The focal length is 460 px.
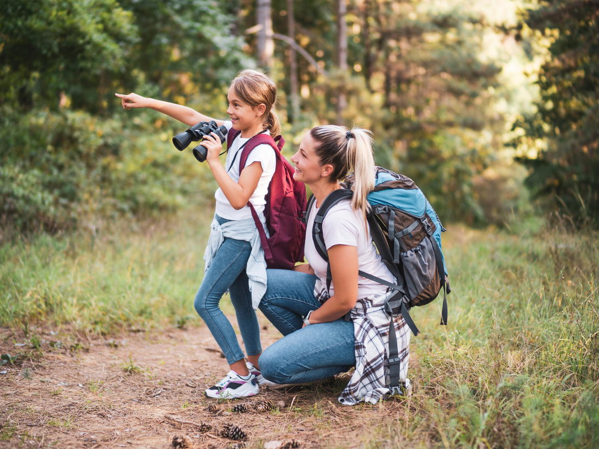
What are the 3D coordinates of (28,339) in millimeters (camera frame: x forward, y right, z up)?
(3645, -2177, -926)

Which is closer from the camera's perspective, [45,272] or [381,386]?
[381,386]

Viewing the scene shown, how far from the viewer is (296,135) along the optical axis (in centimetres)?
1256

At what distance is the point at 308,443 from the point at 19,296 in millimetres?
3245

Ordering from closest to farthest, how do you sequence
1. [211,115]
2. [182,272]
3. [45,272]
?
[45,272] → [182,272] → [211,115]

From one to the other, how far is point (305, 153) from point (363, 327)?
1035 mm

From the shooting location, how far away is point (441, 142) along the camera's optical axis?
17.0 m

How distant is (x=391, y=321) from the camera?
255 cm

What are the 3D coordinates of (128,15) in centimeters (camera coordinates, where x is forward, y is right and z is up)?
(751, -283, 346)

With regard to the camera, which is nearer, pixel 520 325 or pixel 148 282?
pixel 520 325

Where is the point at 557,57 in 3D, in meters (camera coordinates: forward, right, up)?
(6.73, 3.79, 2.45)

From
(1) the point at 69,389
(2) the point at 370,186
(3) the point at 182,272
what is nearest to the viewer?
(2) the point at 370,186

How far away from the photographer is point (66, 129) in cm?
791

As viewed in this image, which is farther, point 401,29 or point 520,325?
point 401,29

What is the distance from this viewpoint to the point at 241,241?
2806 mm

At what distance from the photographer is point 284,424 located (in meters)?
2.48

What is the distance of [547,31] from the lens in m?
9.33

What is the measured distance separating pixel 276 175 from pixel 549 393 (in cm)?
190

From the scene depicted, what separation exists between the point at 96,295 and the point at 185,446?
2592 millimetres

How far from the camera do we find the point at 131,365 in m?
3.37

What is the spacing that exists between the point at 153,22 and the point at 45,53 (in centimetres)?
394

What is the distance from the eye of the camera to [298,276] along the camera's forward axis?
2895 millimetres

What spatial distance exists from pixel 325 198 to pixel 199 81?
9.60 metres
